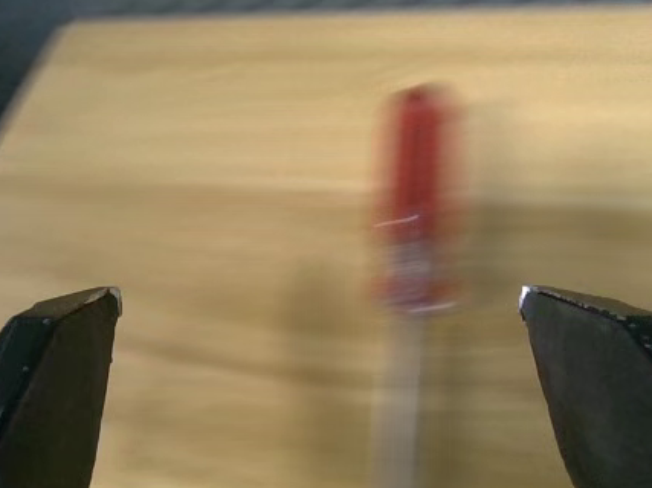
How far does the camera sit from the surface at (x=645, y=464)? Answer in a sentence. -> In this image, the depth of the surface at (x=645, y=464) is roughly 0.07 meters.
Which of the two, the surface at (x=558, y=349) or the surface at (x=8, y=436), is further from the camera? Answer in a sentence. -> Ranking the surface at (x=558, y=349) and the surface at (x=8, y=436) by depth, the farther comes out as the surface at (x=558, y=349).
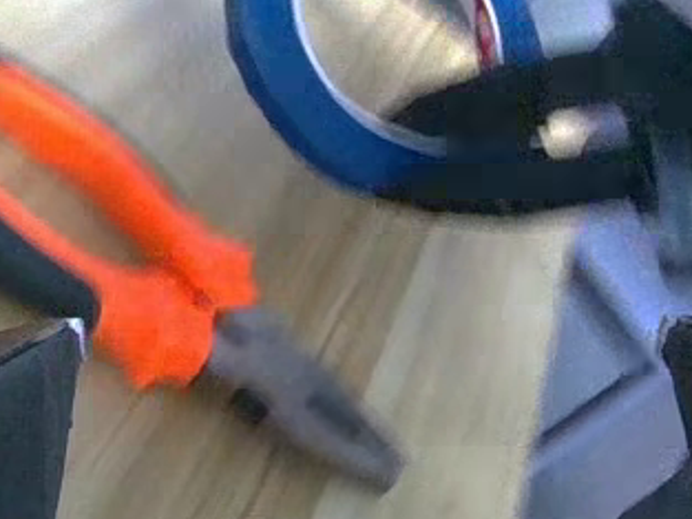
How far does the camera sit from the surface at (x=502, y=51)? Answer in a sentence. -> In this image, the depth of the surface at (x=502, y=51) is roughly 0.27 meters.
Which of the two, the pliers seen at (x=107, y=294) or the tape seen at (x=284, y=7), is further from the camera? Answer in a sentence. -> Ranking the pliers seen at (x=107, y=294) and the tape seen at (x=284, y=7) by depth, the farther comes out as the tape.
